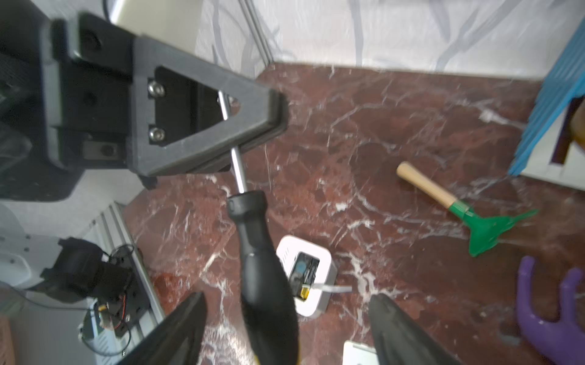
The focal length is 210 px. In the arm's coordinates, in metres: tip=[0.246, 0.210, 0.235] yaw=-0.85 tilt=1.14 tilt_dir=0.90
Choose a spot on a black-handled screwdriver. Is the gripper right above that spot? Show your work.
Black-handled screwdriver: pixel (253, 240)
Going straight down, the gripper lands at: (287, 300)
Gap right in the picture ~ -0.009 m
Gap up in the picture ~ 0.020 m
Picture right, in the arm's axes = (cos(yaw), sin(yaw)) = (cos(-0.85), sin(-0.85)) = (0.660, -0.751)
Picture up, in the arm's axes = (-sin(yaw), cos(yaw)) = (0.751, 0.660)
Move = gap right * picture right + gap up * picture up = -0.009 * (0.660, -0.751) + 0.020 * (0.751, 0.660) = (0.009, 0.020) m
Goal = tip + move = (0.246, 0.210) + (0.009, 0.020) = (0.255, 0.230) m
Distance to move = sqrt(0.009**2 + 0.020**2) = 0.022 m
Lined up (within 0.02 m)? 0.022 >= 0.02, so no
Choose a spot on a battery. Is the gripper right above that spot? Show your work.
Battery: pixel (307, 274)
Going straight down, the gripper lands at: (287, 300)
Gap right in the picture ~ -0.044 m (as if seen from straight overhead; perspective puts the point's pixel right of the landing spot)
Gap up in the picture ~ 0.063 m
Picture right, in the arm's axes = (cos(yaw), sin(yaw)) = (cos(-0.85), sin(-0.85)) = (0.660, -0.751)
Picture up, in the arm's axes = (-sin(yaw), cos(yaw)) = (0.751, 0.660)
Move = gap right * picture right + gap up * picture up = -0.044 * (0.660, -0.751) + 0.063 * (0.751, 0.660) = (0.018, 0.075) m
Goal = tip + move = (0.246, 0.210) + (0.018, 0.075) = (0.264, 0.285) m
Distance to move = sqrt(0.018**2 + 0.075**2) = 0.077 m
Lined up (within 0.02 m)? 0.077 >= 0.02, so no
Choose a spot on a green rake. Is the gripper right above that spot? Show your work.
Green rake: pixel (475, 228)
Going straight down, the gripper lands at: (287, 300)
Gap right in the picture ~ 0.183 m
Gap up in the picture ~ 0.105 m
Picture right, in the arm's axes = (cos(yaw), sin(yaw)) = (cos(-0.85), sin(-0.85)) = (0.660, -0.751)
Picture up, in the arm's axes = (-sin(yaw), cos(yaw)) = (0.751, 0.660)
Move = gap right * picture right + gap up * picture up = 0.183 * (0.660, -0.751) + 0.105 * (0.751, 0.660) = (0.200, -0.068) m
Goal = tip + move = (0.246, 0.210) + (0.200, -0.068) = (0.446, 0.142) m
Distance to move = sqrt(0.200**2 + (-0.068)**2) = 0.211 m
Lined up (within 0.02 m)? 0.211 >= 0.02, so no
